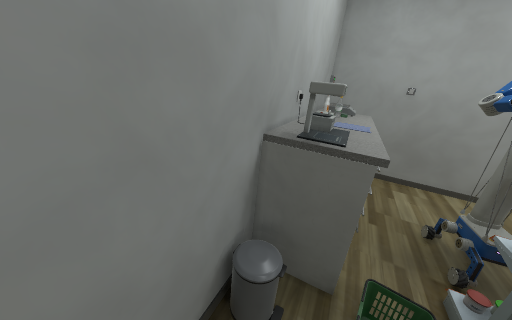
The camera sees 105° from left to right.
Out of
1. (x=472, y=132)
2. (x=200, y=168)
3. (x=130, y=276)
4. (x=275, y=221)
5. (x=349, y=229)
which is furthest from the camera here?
(x=472, y=132)

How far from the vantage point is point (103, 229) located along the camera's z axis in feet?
1.43

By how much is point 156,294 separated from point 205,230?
0.25m

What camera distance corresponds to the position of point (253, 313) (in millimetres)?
960

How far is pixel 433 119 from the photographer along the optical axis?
248.9 centimetres

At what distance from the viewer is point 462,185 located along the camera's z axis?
8.366 feet

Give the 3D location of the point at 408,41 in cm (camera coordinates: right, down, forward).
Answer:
(183.6, -142.6, 238.4)

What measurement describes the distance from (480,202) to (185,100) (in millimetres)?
2132

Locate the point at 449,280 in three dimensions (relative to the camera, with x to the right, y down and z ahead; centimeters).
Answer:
(135.4, 84.3, 138.6)

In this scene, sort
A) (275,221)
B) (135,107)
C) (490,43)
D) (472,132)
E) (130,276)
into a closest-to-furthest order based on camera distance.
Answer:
1. (135,107)
2. (130,276)
3. (275,221)
4. (490,43)
5. (472,132)

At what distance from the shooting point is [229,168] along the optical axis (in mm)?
870

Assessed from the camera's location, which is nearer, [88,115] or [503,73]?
[88,115]

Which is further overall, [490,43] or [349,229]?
[490,43]

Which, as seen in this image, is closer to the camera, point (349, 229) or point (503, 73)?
point (349, 229)

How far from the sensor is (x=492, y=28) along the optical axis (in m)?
2.07

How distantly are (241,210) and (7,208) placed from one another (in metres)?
0.88

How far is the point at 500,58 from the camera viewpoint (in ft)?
6.90

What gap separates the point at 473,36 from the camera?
2142 millimetres

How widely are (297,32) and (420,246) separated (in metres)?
1.97

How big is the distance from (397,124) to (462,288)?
6.452ft

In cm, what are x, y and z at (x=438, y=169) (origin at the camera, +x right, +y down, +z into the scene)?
(240.8, 12.5, 261.3)

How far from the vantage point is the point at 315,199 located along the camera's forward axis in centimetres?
108.5

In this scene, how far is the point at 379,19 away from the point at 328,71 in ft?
2.78
